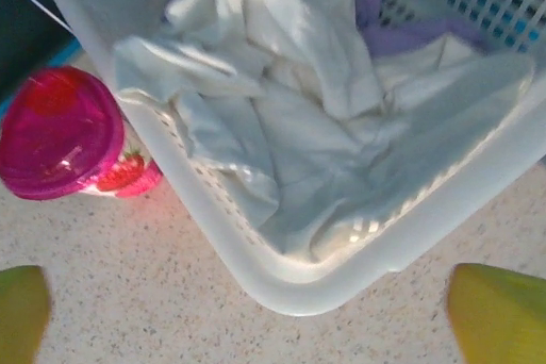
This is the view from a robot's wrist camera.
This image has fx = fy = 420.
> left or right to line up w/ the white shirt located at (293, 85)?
Right
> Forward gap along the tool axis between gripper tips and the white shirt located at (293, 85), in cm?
21.0 centimeters
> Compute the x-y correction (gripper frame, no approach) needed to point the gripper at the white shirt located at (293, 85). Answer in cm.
3.4 centimeters to the right, 2.8 centimeters down
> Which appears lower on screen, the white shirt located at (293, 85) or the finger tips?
The finger tips
